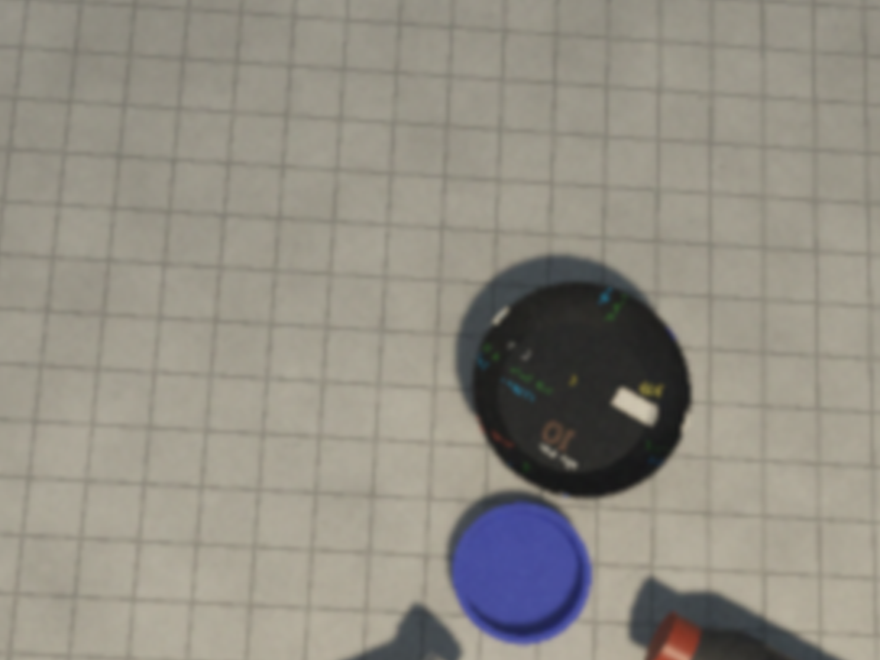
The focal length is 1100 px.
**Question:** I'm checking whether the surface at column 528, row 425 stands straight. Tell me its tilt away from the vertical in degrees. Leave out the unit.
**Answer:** 89

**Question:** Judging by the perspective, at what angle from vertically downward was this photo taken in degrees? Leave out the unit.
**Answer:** 14

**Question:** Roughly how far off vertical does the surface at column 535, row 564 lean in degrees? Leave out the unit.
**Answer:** 90

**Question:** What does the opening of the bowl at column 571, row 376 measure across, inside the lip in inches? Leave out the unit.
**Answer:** 4

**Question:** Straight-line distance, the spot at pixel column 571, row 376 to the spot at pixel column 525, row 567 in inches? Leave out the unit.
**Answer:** 4

